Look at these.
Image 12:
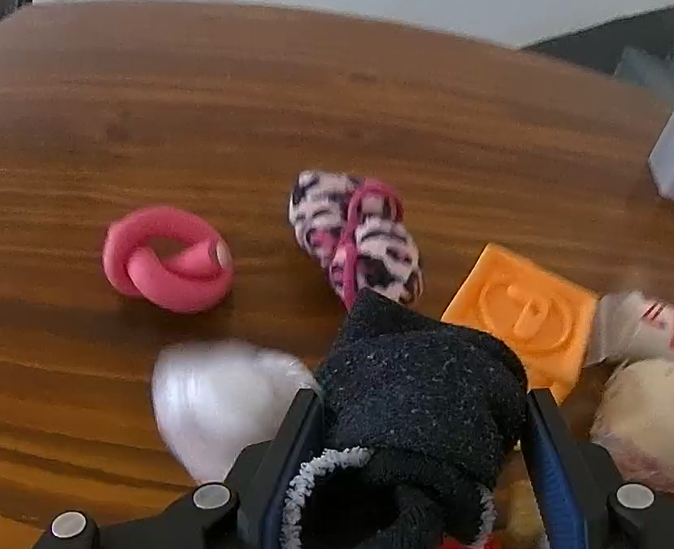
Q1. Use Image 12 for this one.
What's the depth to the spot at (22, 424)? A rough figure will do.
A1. About 17 centimetres.

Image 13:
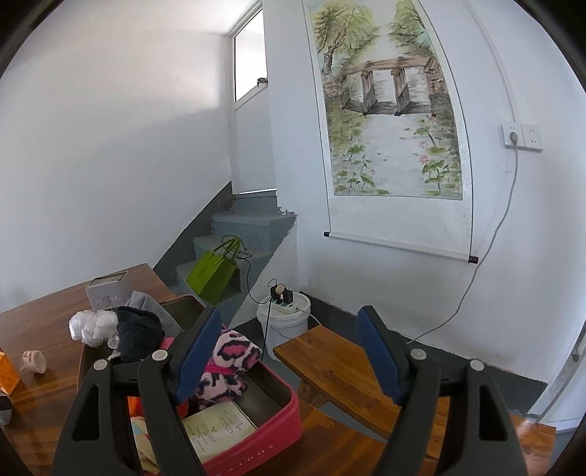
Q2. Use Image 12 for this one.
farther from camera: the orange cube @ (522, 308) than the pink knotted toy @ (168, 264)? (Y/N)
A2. N.

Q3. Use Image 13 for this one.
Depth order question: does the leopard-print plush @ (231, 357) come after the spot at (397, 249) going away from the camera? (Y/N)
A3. N.

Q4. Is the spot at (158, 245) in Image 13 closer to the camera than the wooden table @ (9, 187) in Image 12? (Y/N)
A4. N.

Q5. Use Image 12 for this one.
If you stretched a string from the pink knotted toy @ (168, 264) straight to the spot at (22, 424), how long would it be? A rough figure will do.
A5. About 10 centimetres.

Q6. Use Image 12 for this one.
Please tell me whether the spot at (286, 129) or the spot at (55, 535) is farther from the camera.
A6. The spot at (286, 129).

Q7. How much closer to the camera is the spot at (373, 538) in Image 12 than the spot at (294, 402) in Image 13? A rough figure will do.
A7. 5 centimetres.

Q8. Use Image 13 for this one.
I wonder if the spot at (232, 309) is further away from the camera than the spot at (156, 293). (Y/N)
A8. Y.

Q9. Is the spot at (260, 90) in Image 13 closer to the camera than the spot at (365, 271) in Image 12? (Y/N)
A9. N.

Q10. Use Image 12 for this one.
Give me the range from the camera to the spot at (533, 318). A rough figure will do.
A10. About 18 centimetres.

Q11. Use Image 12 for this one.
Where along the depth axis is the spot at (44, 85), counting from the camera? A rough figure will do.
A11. About 37 centimetres.

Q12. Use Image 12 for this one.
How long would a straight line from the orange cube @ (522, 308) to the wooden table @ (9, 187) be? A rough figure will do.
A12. About 31 centimetres.

